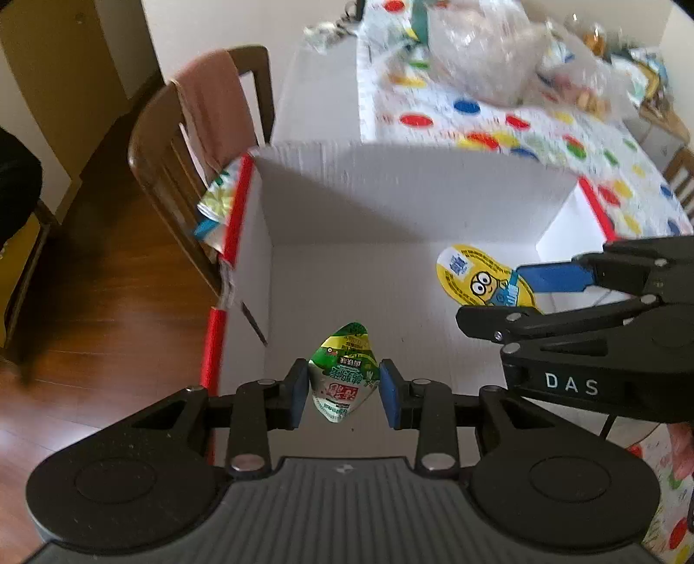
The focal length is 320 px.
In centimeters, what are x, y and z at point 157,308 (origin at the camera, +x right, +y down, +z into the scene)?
(-68.0, 7.2, 104.8)

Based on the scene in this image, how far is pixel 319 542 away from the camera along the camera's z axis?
0.130ft

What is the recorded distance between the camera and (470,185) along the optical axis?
231mm

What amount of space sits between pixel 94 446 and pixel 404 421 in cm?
8.7

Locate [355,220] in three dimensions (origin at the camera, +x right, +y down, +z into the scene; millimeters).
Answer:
(9, -56, 263)

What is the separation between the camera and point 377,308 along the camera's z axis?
0.260 metres

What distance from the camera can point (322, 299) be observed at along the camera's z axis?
0.263 metres

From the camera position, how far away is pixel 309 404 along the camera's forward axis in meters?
0.221

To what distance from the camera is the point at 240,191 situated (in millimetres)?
186

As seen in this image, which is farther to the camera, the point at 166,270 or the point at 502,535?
the point at 166,270

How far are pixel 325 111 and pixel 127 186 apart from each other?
1.493 metres

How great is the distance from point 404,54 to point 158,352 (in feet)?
3.659

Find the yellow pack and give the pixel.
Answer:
(480, 280)

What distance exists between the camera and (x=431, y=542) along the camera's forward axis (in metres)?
0.038

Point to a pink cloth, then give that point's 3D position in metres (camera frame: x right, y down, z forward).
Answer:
(204,116), at (-0.260, -0.321, 0.505)

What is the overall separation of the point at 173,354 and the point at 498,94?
1.129 m

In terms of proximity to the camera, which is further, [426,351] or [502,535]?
[426,351]

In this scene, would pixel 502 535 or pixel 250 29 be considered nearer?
pixel 502 535

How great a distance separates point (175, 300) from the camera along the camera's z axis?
3.495 feet
